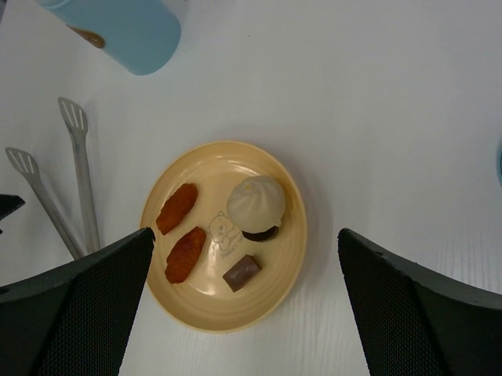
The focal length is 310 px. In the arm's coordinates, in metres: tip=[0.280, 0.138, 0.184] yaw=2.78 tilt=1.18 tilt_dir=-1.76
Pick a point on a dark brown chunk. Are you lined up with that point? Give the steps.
Dark brown chunk: at (241, 272)
Where the gripper would land, going straight down: (313, 254)
Error right in the picture ≈ -0.067 m
Error up in the picture ≈ -0.018 m
Picture right, in the arm's axes = (cos(yaw), sin(yaw)) = (cos(2.78), sin(2.78)) = (-0.935, 0.354)
Picture up, in the arm's axes = (-sin(yaw), cos(yaw)) = (-0.354, -0.935)
Move = error right × picture right + error up × picture up = -0.067 × (-0.935, 0.354) + (-0.018) × (-0.354, -0.935) = (0.069, -0.007) m
New position = tip + move = (0.280, 0.138) + (0.069, -0.007) = (0.349, 0.131) m
Distance to move = √(0.069² + (-0.007)²) = 0.069 m
Lined up (within 0.02 m)? 0.069 ≥ 0.02, so no
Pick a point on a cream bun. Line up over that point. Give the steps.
Cream bun: at (256, 202)
Where the gripper would land, going straight down: (313, 254)
Error right in the picture ≈ -0.039 m
Error up in the picture ≈ 0.044 m
Picture right, in the arm's axes = (cos(yaw), sin(yaw)) = (cos(2.78), sin(2.78)) = (-0.935, 0.354)
Picture up, in the arm's axes = (-sin(yaw), cos(yaw)) = (-0.354, -0.935)
Move = error right × picture right + error up × picture up = -0.039 × (-0.935, 0.354) + 0.044 × (-0.354, -0.935) = (0.021, -0.055) m
New position = tip + move = (0.280, 0.138) + (0.021, -0.055) = (0.301, 0.083) m
Distance to move = √(0.021² + (-0.055)²) = 0.059 m
Lined up to begin with (within 0.02 m)? 0.059 ≥ 0.02, so no
